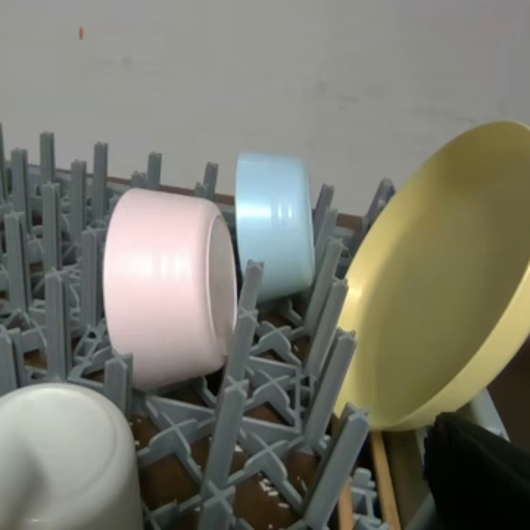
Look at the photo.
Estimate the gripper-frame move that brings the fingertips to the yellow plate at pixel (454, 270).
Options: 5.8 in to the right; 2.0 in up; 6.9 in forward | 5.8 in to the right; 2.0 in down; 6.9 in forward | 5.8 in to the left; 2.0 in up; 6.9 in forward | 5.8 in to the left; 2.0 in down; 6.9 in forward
5.8 in to the right; 2.0 in down; 6.9 in forward
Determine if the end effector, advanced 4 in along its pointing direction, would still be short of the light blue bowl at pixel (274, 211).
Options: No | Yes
Yes
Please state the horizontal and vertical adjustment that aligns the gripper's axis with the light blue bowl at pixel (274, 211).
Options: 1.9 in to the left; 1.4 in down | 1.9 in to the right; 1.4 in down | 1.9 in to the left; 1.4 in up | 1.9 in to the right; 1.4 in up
1.9 in to the right; 1.4 in down
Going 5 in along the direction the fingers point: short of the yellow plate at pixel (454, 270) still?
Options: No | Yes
Yes
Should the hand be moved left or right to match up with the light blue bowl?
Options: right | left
right
